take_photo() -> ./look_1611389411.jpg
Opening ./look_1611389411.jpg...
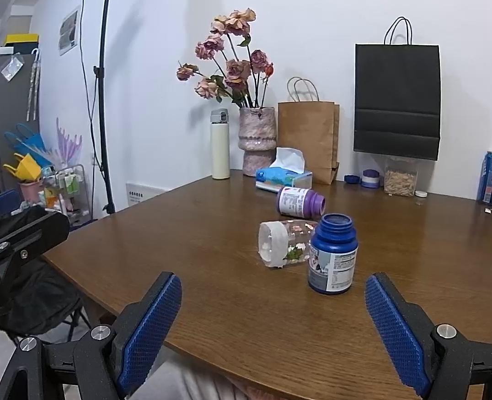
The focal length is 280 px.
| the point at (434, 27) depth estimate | 606 millimeters. |
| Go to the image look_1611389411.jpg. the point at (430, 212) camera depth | 613 millimeters. |
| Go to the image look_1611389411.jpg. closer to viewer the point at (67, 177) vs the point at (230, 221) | The point at (230, 221). |
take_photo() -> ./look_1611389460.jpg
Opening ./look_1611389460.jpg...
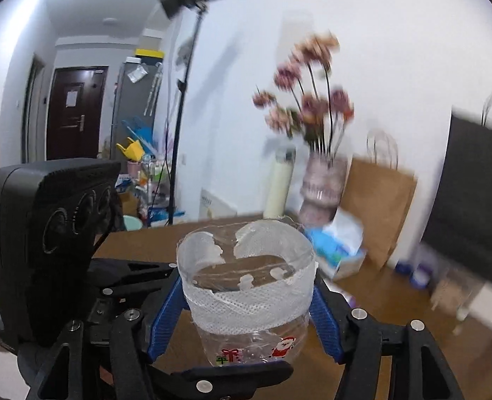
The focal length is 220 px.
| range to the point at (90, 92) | 2822 millimeters. |
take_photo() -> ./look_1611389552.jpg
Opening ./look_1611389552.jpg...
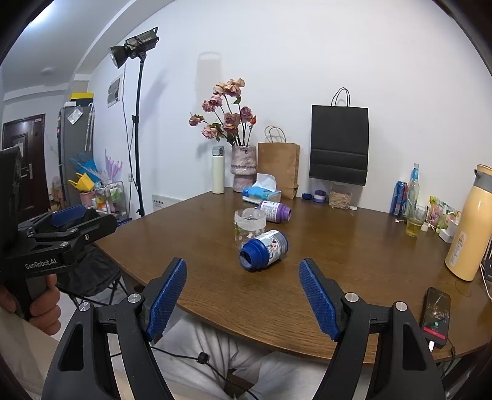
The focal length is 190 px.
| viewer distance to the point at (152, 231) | 519 millimeters. |
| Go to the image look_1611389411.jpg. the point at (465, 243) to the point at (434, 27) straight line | 675 millimeters. |
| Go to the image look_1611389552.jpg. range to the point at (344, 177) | 688 millimeters. |
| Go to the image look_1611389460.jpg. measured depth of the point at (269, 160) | 939 millimeters. |
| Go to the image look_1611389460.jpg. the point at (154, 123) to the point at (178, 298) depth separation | 2322 millimeters. |
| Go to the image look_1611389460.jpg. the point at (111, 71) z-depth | 2898 millimeters. |
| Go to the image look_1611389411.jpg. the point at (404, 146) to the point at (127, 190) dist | 1454 millimeters. |
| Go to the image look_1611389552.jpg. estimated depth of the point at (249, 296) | 300 millimeters. |
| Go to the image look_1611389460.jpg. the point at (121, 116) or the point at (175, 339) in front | The point at (175, 339). |
